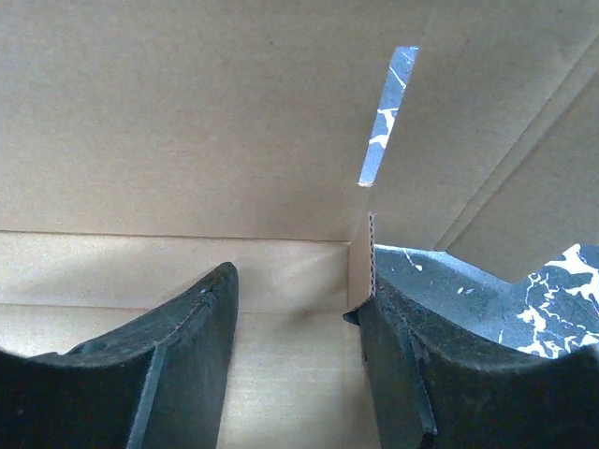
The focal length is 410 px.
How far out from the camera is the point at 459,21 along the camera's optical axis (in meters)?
0.08

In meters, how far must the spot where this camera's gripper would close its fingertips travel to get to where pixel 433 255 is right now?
0.06

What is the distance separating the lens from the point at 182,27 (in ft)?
0.27

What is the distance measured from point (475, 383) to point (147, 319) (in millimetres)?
74

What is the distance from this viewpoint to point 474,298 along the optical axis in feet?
0.50

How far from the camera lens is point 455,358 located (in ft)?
0.22

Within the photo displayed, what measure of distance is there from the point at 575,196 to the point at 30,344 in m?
0.18

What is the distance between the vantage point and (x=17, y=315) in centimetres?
14.3

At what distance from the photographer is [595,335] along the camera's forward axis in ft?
0.49

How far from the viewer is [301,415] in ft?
0.44

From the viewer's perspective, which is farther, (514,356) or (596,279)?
(596,279)

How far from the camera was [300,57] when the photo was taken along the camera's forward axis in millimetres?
86

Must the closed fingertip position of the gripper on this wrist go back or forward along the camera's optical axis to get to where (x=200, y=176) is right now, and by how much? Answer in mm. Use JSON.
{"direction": "back", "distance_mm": 26}

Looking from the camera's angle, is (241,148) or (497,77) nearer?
(497,77)

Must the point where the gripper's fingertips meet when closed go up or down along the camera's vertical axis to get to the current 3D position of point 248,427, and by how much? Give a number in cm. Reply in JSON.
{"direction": "down", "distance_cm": 4.7}

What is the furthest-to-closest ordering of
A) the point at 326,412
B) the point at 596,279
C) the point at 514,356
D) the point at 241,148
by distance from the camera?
the point at 596,279 → the point at 326,412 → the point at 241,148 → the point at 514,356

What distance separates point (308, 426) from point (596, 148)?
0.379 ft

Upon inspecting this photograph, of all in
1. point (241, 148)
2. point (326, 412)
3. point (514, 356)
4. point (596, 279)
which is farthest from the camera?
point (596, 279)

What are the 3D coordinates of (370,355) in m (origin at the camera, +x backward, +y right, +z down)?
(-0.120, 0.021, 0.039)

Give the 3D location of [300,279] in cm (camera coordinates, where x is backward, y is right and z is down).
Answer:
(-15.1, 0.1, 2.0)

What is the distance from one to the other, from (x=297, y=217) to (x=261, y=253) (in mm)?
23

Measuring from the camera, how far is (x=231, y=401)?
5.29 inches

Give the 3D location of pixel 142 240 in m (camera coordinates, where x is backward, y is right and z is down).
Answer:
(-0.155, -0.060, 0.006)

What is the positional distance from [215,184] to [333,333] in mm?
66

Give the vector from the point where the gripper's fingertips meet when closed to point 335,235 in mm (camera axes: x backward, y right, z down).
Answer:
(-3, 15, -15)

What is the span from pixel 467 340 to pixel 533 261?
80mm

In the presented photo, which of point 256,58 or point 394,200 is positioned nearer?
point 256,58
